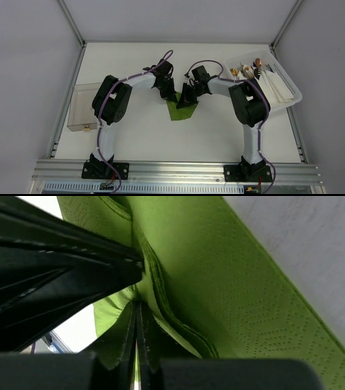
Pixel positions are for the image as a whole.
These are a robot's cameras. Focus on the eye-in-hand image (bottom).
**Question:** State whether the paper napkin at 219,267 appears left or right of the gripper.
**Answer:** Right.

